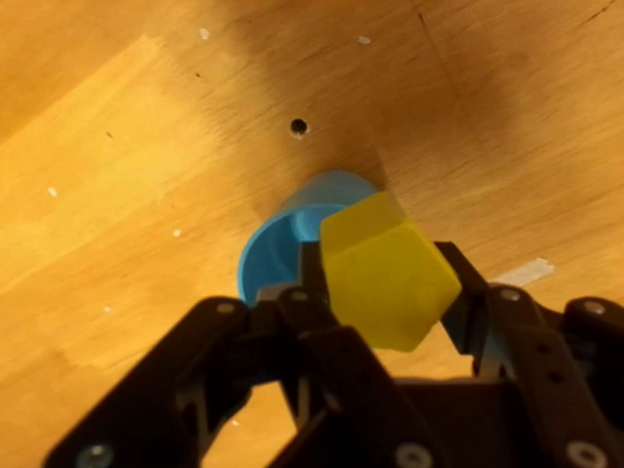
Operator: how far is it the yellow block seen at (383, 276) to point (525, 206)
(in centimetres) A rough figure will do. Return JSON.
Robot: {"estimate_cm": 17}
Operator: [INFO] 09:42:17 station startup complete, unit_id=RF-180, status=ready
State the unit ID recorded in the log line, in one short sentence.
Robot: The unit ID is RF-180.
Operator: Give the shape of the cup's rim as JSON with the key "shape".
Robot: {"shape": "round"}
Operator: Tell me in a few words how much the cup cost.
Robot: Can't tell from the photo.
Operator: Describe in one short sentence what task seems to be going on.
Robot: The gripper seems to be moving a yellow block to or from a blue cup.
